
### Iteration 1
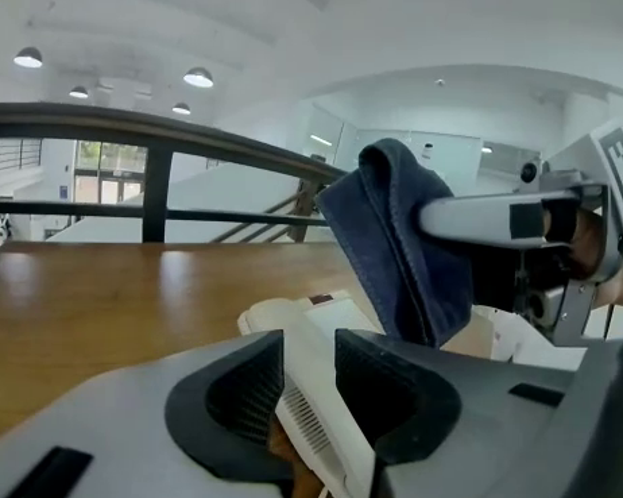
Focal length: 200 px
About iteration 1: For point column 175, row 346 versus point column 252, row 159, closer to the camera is point column 175, row 346.

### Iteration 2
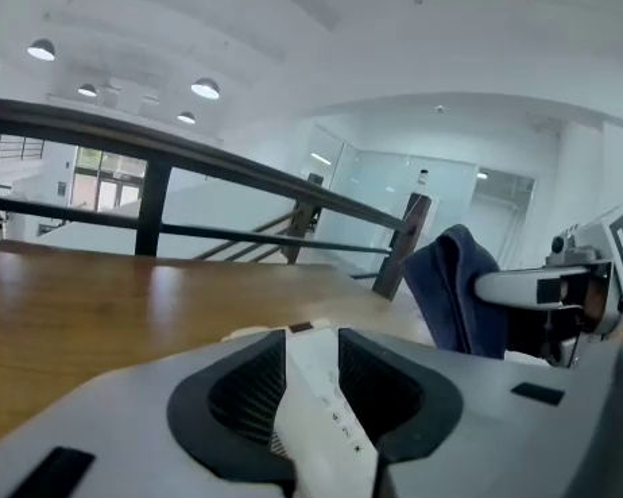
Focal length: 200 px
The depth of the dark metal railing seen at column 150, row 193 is 43.4 cm.
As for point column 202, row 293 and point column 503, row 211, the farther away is point column 503, row 211.
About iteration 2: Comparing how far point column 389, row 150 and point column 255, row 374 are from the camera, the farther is point column 389, row 150.
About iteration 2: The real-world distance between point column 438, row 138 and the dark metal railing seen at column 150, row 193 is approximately 500.9 cm.
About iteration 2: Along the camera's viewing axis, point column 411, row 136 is 399.3 cm out.
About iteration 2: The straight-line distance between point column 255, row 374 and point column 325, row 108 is 367.8 cm.
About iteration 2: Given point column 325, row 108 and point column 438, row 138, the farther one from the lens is point column 438, row 138.
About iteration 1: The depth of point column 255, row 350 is 8.0 cm.
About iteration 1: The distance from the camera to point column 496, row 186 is 323.8 cm.
